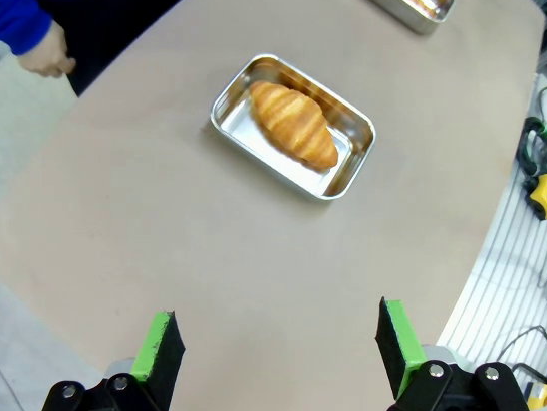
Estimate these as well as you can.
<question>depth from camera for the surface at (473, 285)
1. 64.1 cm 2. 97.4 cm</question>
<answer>1</answer>
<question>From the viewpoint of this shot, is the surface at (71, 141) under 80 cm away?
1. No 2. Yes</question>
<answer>2</answer>
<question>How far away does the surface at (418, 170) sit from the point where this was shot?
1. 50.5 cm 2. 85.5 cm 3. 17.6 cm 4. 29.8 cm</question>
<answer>1</answer>
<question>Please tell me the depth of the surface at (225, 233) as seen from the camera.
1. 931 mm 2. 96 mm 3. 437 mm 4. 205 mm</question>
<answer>3</answer>
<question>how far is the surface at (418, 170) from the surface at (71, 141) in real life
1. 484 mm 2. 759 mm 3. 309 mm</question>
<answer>1</answer>
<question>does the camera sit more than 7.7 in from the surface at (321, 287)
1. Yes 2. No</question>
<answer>1</answer>
